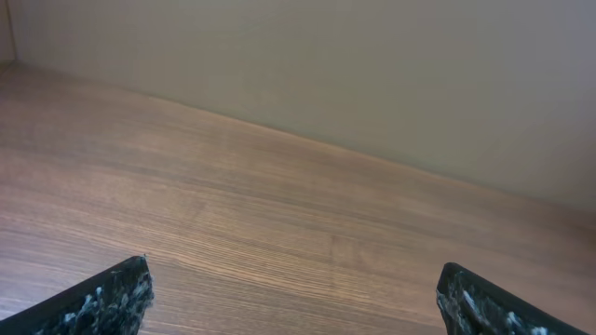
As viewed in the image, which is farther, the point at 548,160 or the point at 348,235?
the point at 548,160

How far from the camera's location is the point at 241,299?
27.7cm

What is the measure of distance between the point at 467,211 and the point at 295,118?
369 mm

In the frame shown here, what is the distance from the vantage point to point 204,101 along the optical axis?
620mm

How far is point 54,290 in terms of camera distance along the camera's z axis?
238 mm

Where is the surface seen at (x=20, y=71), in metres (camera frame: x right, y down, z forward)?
(-0.513, -0.179, 0.551)

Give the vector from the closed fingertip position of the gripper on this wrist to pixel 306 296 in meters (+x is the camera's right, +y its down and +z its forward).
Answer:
(0.009, 0.093, 0.202)

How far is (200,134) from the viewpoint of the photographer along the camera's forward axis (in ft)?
1.72

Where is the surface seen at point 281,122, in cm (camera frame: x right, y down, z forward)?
(-3.5, -9.6, 63.3)

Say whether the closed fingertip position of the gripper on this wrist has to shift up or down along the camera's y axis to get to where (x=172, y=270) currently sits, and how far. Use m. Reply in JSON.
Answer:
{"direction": "down", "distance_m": 0.062}

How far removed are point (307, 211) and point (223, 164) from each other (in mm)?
151

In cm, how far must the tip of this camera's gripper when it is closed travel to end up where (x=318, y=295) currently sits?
22.8

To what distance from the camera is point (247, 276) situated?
0.983ft

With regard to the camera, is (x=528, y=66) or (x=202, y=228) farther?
(x=528, y=66)

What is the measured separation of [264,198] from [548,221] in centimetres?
58.2

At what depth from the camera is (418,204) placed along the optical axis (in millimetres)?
517

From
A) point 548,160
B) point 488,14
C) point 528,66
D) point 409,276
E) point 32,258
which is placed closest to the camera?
point 32,258

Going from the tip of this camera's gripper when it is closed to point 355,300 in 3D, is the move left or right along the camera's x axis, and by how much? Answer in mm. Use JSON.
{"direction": "right", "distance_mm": 59}

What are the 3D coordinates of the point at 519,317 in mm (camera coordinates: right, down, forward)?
(46, 31, 63)

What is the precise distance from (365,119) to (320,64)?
144 mm

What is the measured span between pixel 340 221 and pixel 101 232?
28.1 centimetres

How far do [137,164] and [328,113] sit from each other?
0.37m

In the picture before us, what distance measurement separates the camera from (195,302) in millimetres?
261

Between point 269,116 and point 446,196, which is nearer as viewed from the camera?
point 446,196

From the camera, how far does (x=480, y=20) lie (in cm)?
52.0

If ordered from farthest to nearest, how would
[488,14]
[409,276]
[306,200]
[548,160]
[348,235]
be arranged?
[548,160] > [488,14] > [306,200] > [348,235] > [409,276]

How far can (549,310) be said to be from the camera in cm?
37.4
